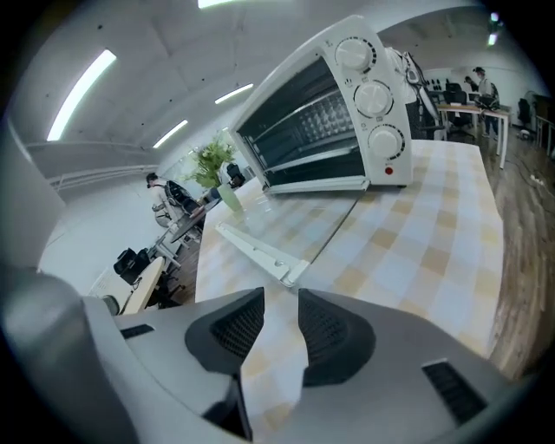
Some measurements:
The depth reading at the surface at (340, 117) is 345 mm.
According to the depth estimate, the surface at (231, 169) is 5220 mm from the camera.
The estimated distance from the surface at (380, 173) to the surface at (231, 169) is 5984 mm.
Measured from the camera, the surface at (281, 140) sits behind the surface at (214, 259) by 109 mm.
